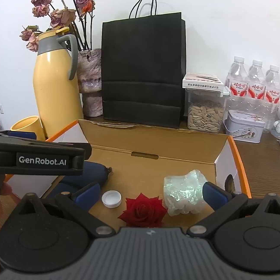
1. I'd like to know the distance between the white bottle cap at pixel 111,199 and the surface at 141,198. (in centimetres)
5.6 centimetres
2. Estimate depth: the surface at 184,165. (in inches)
12.0 inches
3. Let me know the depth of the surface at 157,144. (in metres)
0.320 metres
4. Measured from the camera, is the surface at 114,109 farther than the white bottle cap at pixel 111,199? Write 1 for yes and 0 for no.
1
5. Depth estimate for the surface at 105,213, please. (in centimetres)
21.8 centimetres
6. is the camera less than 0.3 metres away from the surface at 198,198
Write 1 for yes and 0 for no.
1
